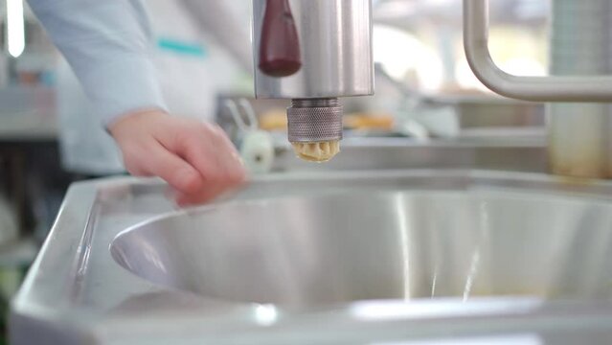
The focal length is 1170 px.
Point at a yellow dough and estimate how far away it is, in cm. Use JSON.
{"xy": [317, 150], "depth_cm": 94.1}
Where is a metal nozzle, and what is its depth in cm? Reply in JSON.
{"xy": [314, 120], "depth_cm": 89.6}
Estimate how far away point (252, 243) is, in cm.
114.9
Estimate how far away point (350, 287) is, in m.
1.155
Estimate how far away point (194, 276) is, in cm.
106.1
